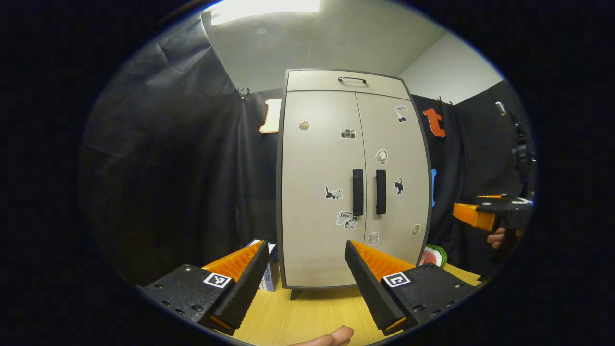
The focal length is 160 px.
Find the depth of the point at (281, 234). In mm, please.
Maybe 424 mm.

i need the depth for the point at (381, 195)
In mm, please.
It's about 400 mm away.

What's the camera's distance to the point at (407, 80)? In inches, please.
Roughly 59.3 in.

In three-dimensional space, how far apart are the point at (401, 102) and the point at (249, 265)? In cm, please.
They're about 69.6 cm apart.

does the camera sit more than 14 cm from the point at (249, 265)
nope

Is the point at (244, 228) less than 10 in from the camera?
nope

